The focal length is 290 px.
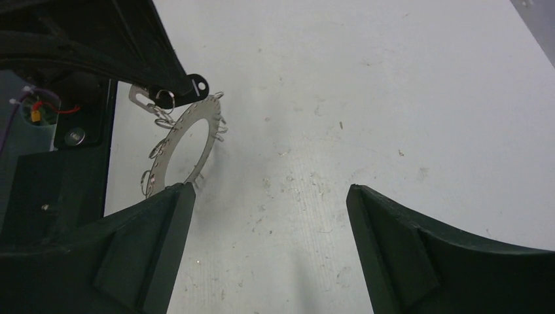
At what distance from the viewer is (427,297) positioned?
7.6cm

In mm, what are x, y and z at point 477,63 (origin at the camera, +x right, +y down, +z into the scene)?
(328, -151, 456)

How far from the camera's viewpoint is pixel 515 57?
45.6cm

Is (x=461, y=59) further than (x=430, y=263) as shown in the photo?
Yes

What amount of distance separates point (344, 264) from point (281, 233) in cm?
8.5

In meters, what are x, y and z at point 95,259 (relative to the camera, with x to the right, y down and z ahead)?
(-0.045, 0.026, 0.070)

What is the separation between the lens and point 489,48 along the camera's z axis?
466mm

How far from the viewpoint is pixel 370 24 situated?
49.7 cm

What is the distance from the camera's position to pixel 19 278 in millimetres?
50

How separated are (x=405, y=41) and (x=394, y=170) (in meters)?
0.239

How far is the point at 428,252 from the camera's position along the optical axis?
0.247 ft

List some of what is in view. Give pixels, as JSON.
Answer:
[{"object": "keyring", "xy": [208, 140]}]

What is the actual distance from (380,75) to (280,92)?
6.43 inches

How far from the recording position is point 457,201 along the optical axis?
1.214 ft

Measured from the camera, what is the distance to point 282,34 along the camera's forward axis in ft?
1.630

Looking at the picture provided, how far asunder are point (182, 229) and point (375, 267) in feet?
0.293

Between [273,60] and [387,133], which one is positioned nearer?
[387,133]

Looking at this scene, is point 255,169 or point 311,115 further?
point 311,115
